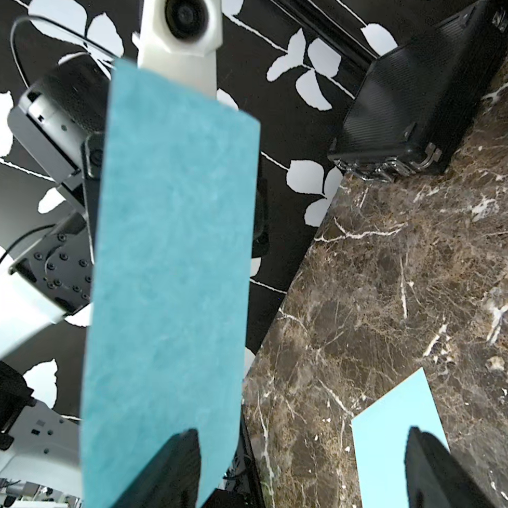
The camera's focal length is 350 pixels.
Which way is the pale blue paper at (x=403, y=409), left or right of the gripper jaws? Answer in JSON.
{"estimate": "right"}

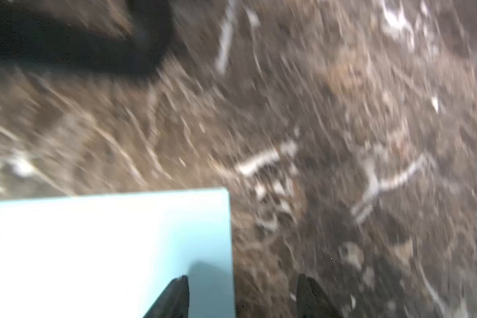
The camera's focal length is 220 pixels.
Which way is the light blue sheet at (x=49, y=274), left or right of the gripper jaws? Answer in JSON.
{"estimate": "left"}

